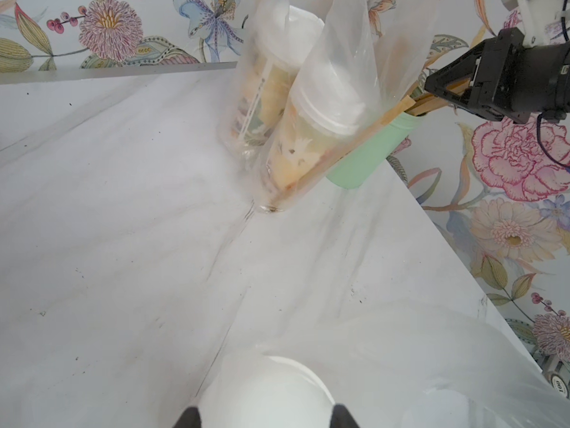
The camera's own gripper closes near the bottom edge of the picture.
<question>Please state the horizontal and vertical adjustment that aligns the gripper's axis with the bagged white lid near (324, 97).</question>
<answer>right by 55 mm and up by 63 mm</answer>
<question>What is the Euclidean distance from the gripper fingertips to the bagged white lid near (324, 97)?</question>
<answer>285 mm</answer>
